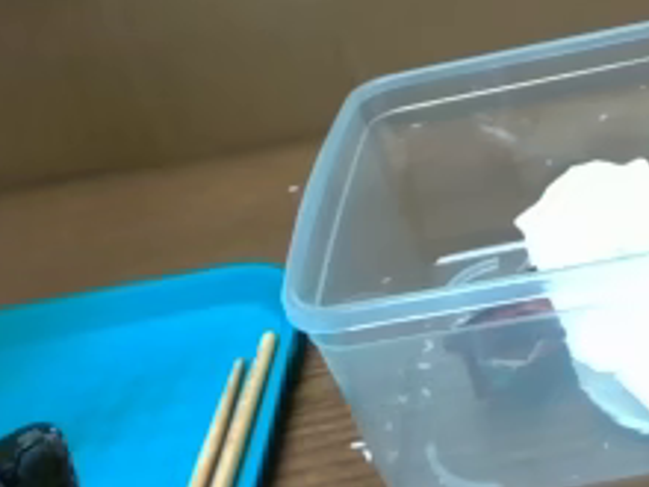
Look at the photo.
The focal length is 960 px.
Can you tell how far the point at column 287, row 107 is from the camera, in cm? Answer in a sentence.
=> That's 66.6 cm.
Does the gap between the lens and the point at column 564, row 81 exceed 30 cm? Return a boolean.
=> True
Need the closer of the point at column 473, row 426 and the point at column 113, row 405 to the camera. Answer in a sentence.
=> The point at column 473, row 426 is nearer the lens.
